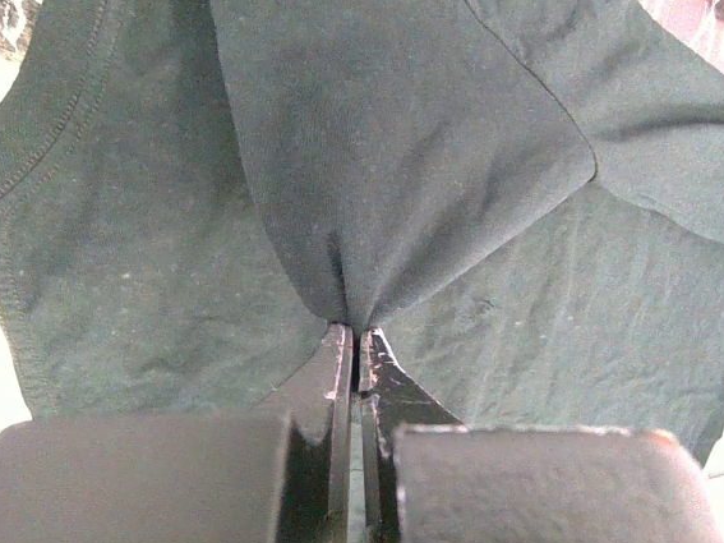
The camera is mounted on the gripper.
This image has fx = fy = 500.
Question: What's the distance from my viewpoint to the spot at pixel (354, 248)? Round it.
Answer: about 17 centimetres

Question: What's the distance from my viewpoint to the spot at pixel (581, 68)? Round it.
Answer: about 30 centimetres

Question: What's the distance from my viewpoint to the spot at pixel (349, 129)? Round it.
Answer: about 21 centimetres

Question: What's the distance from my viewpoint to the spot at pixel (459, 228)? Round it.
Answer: about 21 centimetres

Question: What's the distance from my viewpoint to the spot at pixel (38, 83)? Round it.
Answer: about 19 centimetres

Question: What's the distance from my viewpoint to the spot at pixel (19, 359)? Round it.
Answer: about 22 centimetres

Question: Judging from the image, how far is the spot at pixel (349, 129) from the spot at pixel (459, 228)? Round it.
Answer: about 6 centimetres

